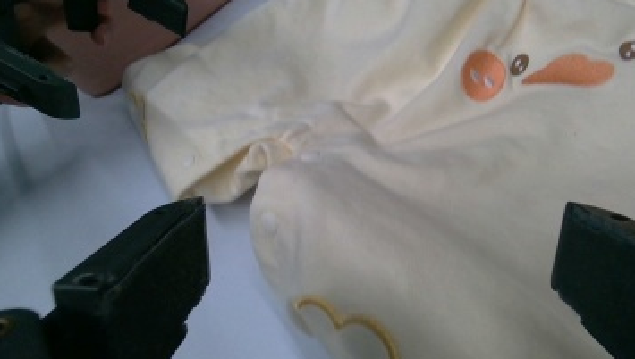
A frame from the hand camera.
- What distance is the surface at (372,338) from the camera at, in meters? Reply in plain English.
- The surface at (372,338) has a depth from the camera of 0.123 m.
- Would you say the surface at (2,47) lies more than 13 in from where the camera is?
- No
